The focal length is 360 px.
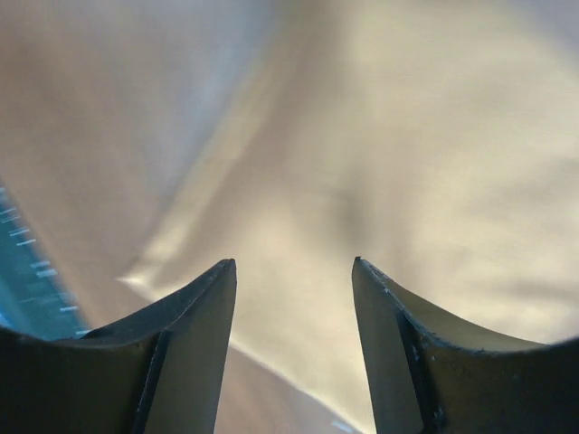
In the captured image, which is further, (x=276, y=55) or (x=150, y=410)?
(x=276, y=55)

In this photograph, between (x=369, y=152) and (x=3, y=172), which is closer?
(x=369, y=152)

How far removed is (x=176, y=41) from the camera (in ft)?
0.624

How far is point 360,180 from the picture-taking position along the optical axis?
0.204 metres

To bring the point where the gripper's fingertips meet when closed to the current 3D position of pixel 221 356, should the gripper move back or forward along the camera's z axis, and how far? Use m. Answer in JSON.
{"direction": "back", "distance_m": 0.029}

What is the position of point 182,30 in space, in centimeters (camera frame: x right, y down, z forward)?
(-6.1, -10.3, 18.8)

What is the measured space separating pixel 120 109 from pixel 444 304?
0.231m

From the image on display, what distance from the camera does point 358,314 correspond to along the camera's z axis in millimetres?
136

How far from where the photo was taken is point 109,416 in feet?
0.183

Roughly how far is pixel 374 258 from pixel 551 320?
11.9cm

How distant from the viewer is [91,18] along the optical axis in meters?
0.191

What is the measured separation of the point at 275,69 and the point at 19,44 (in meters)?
0.149

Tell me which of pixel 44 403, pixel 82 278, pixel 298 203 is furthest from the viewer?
pixel 82 278

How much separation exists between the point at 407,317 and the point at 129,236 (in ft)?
0.679

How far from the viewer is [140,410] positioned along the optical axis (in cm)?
6.4

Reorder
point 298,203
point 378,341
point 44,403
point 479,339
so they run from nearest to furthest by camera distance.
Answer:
1. point 44,403
2. point 479,339
3. point 378,341
4. point 298,203

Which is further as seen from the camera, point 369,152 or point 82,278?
point 82,278

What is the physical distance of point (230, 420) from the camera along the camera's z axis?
0.289m

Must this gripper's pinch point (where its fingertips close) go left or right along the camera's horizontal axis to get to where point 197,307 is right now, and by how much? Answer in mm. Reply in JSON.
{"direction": "left", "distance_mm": 24}

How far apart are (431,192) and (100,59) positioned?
20.2cm

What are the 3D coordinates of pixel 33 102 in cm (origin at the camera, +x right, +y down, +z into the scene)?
(-15.9, -7.3, 21.2)

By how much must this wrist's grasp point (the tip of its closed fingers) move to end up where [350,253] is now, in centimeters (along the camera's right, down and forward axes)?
(3.5, 0.1, 7.2)

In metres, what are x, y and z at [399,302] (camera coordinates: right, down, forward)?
(0.027, 0.021, 0.094)

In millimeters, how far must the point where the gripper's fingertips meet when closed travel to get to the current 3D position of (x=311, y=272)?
82

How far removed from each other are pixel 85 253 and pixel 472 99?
0.262m

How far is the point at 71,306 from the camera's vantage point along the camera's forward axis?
0.871 ft

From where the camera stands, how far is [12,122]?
0.219 meters
